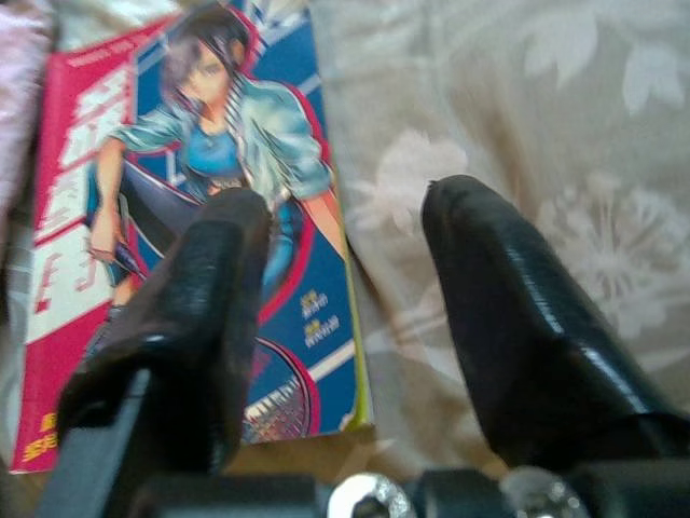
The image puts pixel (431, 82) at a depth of twenty centimetres.
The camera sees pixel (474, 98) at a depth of nineteen centimetres.
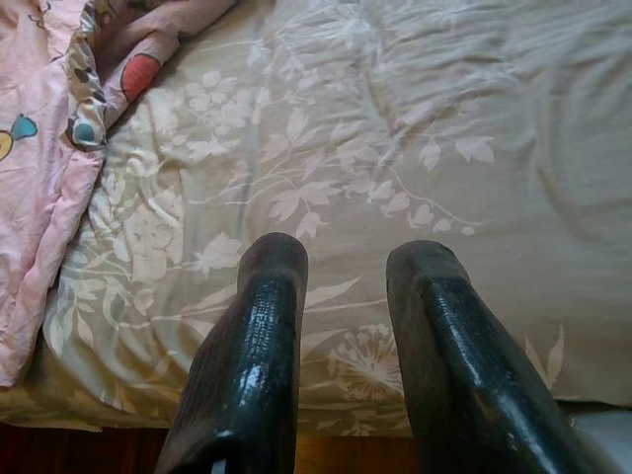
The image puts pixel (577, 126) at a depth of thirty-five centimetres.
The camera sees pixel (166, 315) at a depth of thirty-nine centimetres.
